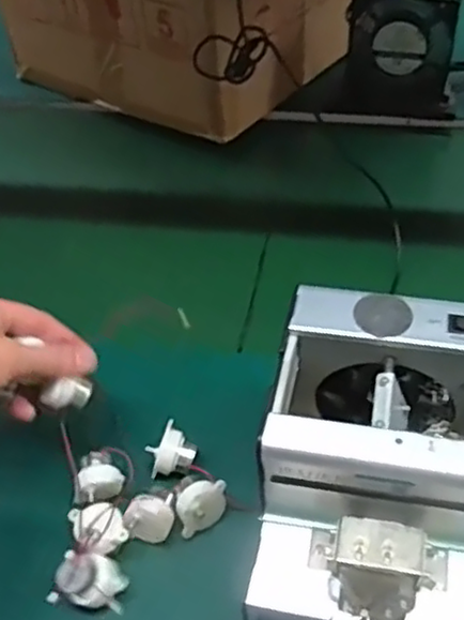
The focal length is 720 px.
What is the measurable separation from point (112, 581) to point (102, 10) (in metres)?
0.62

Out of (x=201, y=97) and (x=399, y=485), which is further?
(x=201, y=97)

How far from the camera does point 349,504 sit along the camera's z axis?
1.344 feet

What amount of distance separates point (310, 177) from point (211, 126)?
0.15 m

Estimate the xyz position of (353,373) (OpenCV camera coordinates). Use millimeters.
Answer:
(75, 39, 441)

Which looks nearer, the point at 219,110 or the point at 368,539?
the point at 368,539

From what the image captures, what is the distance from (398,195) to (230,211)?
24.5 cm

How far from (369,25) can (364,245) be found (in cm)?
30.5

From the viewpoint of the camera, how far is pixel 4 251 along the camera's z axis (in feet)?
2.56

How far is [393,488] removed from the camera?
368 millimetres

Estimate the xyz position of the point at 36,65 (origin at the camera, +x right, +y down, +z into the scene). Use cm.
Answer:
(-25.5, -31.9, 95.4)

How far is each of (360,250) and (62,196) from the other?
0.34m

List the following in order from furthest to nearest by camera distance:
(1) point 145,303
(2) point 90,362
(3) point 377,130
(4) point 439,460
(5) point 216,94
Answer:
(3) point 377,130, (5) point 216,94, (1) point 145,303, (2) point 90,362, (4) point 439,460

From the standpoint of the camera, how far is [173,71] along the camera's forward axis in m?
0.79

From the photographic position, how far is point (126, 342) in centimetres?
62.4

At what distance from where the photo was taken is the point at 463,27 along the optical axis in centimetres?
101.0

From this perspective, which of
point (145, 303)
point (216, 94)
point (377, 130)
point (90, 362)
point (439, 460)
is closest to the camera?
point (439, 460)

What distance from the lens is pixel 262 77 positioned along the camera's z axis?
0.83m

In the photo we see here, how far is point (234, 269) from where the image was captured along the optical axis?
2.310ft

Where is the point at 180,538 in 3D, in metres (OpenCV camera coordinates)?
(-0.035, 0.155, 0.490)

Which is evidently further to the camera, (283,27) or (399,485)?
(283,27)

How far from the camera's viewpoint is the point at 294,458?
1.222 feet

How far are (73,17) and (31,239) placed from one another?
28.0 centimetres
